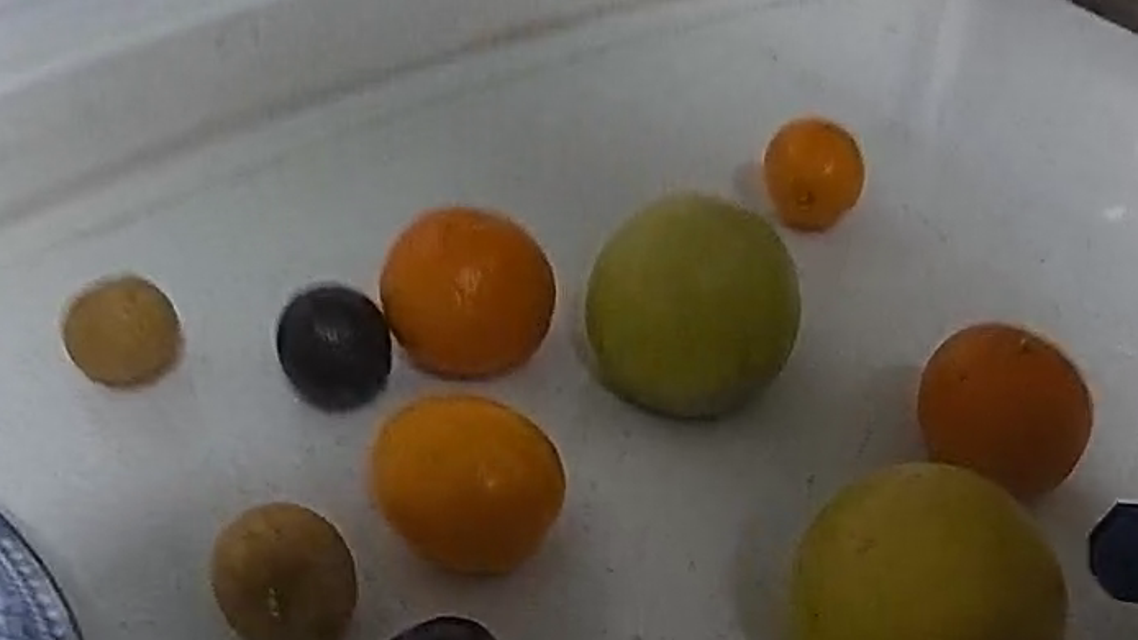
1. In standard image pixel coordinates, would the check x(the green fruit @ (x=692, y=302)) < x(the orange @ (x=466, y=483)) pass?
no
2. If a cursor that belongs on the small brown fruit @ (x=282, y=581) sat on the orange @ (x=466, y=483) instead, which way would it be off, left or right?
right
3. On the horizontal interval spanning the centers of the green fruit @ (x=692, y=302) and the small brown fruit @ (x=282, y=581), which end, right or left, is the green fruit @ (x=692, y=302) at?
right
